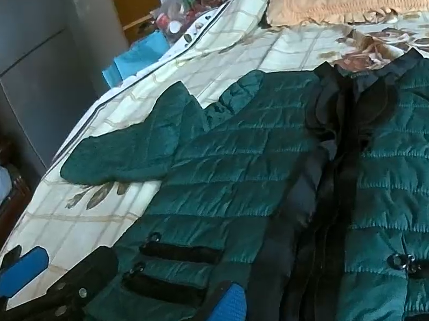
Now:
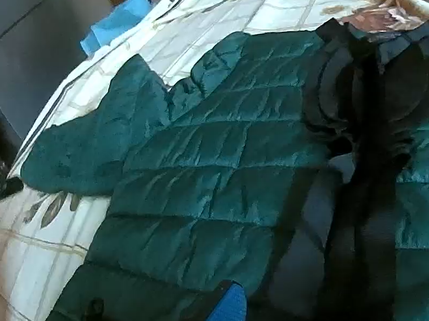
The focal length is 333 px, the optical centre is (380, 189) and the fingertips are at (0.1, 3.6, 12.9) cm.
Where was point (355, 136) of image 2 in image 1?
[337, 131]
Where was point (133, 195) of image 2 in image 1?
[184, 173]
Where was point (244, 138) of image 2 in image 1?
[267, 137]
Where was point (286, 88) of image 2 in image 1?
[294, 108]
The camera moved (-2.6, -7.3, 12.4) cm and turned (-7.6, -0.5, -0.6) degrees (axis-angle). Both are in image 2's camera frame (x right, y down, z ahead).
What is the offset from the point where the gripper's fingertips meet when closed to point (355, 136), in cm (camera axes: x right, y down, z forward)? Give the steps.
Match in image 1: (337, 131)
Lens distortion: small
Without the rotation = (337, 131) rotated by (7.6, 0.5, 0.6) degrees = (339, 84)
Parallax in y = 84 − 136 = -52 px
Pixels from centre = 84 − 189 = -105 px
Depth = (focal length × move down − pixels from centre × move ahead) ÷ parallax = (333 × (-7.3) − (-105) × 12.4) ÷ (-52) = (-2430.9 − (-1302)) ÷ (-52) = -1128.9 ÷ (-52) = 21.7 cm
Right of the camera = (x − centre x) × depth ÷ focal length = (355 − 380) × 21.7 ÷ 333 = -1.6 cm
Down from the camera = (y − centre y) × depth ÷ focal length = (136 − 189) × 21.7 ÷ 333 = -3.5 cm
Offset = (right, down, depth) − fingertips = (-1.6, -3.5, 21.7) − (0.1, 3.6, 12.9) = (-1.7, -7.1, 8.8) cm
Would closing now pinch that exact spot? no
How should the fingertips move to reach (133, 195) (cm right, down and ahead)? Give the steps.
Match in image 1: (184, 173)
Lens distortion: too large to triangulate
Depth by eye ≈ 21.4 cm
Right of the camera ≈ -20.0 cm
Down from the camera ≈ 0.4 cm
Offset = (right, down, depth) − fingertips = (-20.0, 0.4, 21.4) − (0.1, 3.6, 12.9) = (-20.1, -3.2, 8.5) cm
Would closing now pinch that exact spot? no
